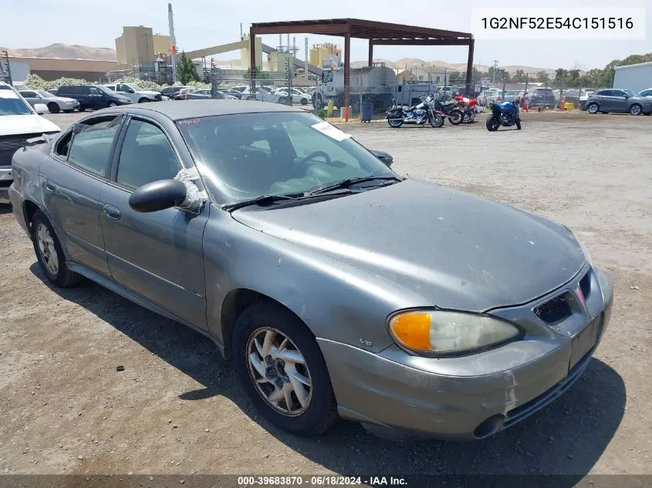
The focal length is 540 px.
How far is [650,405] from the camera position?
2.97 m

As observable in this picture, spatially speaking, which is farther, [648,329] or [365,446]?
[648,329]

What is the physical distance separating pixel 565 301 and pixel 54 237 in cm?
393

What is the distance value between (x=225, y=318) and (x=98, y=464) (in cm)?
93

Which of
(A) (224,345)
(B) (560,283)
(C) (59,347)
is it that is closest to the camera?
(B) (560,283)

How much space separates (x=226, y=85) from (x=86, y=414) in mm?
46237

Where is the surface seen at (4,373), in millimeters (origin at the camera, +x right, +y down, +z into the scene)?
(-2067, 833, 3445)

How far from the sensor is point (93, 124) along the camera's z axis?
13.9 feet

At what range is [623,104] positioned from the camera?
2914 centimetres

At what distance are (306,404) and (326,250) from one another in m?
0.76

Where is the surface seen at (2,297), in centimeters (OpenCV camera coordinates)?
(-280, 46, 464)

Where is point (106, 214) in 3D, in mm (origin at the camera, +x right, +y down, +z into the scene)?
(-1488, -199, 3641)

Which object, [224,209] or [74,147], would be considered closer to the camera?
[224,209]

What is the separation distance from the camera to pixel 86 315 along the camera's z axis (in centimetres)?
426

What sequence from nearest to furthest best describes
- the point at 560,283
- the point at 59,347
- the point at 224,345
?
the point at 560,283 → the point at 224,345 → the point at 59,347

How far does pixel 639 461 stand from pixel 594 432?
246 mm

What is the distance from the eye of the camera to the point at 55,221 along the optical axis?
432 cm

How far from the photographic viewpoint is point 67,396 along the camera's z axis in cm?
317

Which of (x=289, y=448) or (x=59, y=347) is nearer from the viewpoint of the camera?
(x=289, y=448)

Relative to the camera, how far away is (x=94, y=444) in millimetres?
2760

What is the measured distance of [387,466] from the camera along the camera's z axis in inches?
101

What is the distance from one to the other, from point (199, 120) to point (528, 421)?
2.66 meters

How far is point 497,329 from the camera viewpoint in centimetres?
224
